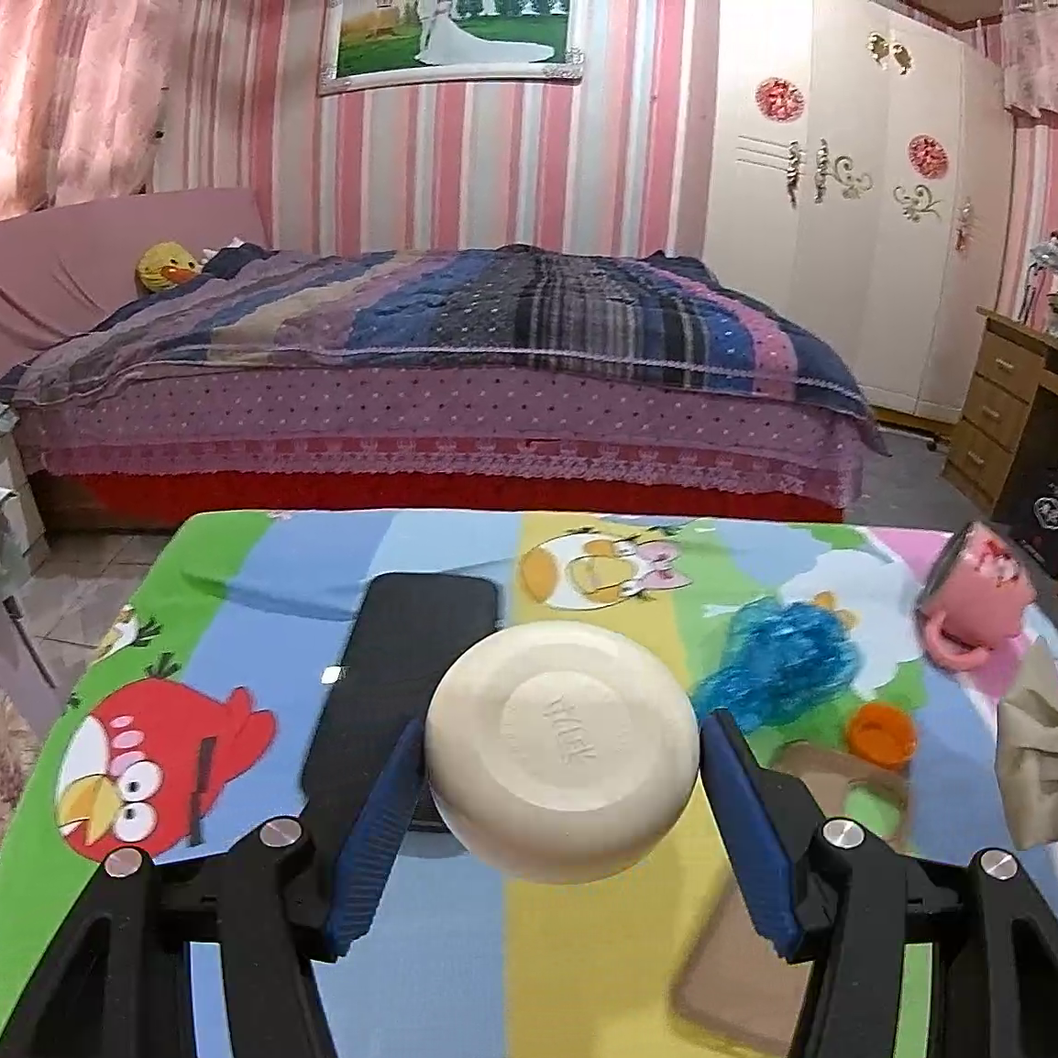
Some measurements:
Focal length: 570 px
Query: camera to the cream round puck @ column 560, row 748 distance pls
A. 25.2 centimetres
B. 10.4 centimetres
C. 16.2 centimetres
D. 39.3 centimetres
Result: B
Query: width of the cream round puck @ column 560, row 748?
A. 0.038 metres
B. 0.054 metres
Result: B
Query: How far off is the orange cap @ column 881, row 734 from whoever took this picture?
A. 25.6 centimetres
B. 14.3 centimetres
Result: A
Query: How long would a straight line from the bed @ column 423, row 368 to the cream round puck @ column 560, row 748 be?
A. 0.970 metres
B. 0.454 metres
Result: A
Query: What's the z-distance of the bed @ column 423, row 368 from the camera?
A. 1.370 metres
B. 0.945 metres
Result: B
